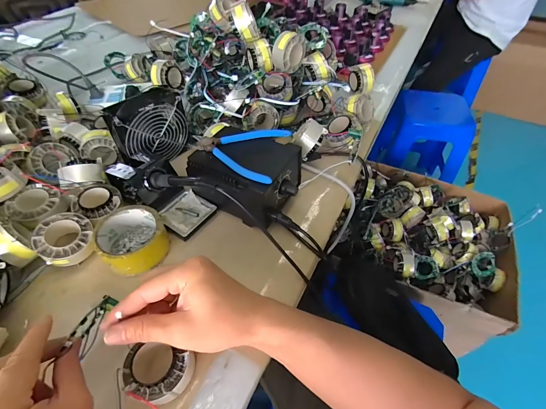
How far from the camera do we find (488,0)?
137.6 cm

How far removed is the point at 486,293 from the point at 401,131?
0.74 metres

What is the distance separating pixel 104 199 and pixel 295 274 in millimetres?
302

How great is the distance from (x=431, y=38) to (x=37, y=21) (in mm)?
1888

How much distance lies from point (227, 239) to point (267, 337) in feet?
0.61

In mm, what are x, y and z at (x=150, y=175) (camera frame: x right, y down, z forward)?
(-177, -42, 413)

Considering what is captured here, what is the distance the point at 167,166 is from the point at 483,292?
935 mm

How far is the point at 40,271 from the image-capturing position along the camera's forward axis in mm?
380

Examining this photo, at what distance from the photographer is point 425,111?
4.252 ft

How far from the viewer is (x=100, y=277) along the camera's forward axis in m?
0.41

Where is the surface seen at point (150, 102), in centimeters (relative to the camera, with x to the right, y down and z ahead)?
(-20.8, -17.3, 48.1)

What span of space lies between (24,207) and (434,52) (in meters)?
2.01

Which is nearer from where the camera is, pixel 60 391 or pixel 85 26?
pixel 60 391

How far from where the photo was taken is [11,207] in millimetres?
406

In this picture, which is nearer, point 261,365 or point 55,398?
point 55,398

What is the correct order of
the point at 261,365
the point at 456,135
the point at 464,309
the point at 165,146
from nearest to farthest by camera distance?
the point at 261,365, the point at 165,146, the point at 464,309, the point at 456,135

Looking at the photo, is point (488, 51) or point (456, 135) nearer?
point (456, 135)

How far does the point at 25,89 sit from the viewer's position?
575 mm

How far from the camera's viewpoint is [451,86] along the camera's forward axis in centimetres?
167.9

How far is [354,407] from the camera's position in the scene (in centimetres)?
28.6

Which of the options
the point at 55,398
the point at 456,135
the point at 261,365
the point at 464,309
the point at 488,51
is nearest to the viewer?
the point at 55,398

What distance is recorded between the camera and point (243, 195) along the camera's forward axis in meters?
0.39

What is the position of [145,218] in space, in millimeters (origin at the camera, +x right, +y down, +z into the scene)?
(-188, 20, 421)
